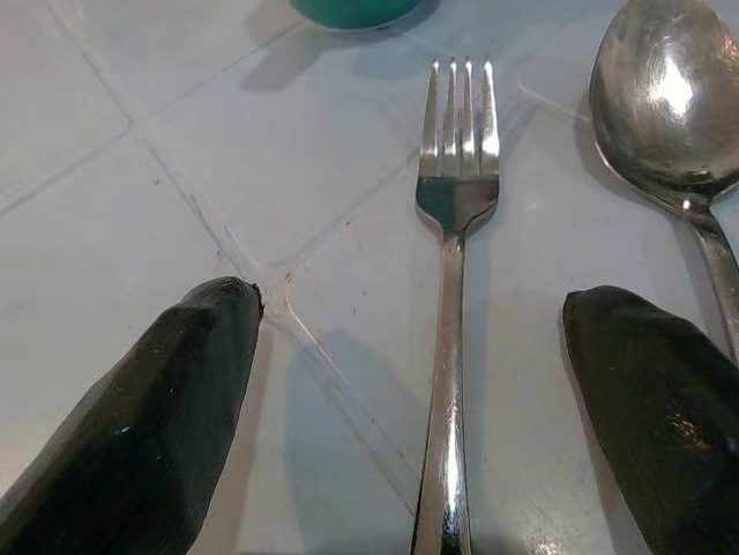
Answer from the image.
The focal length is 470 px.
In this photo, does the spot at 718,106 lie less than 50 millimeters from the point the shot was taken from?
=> no
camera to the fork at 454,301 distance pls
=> About 108 millimeters from the camera.
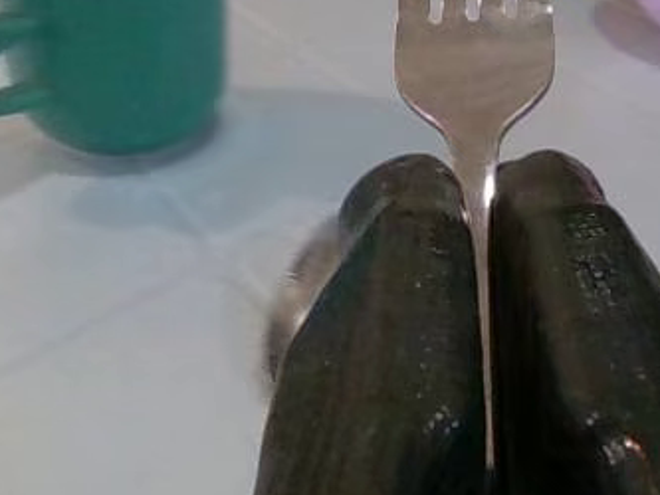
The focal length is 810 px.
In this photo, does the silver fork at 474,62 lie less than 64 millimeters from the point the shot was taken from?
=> no
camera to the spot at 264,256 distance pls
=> About 245 millimeters from the camera.
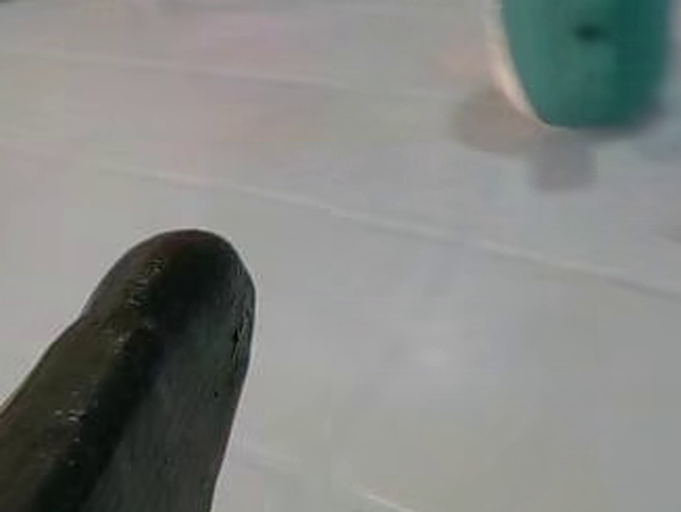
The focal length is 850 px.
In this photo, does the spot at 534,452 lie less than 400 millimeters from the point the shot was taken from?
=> yes
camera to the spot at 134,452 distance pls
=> About 70 millimeters from the camera.
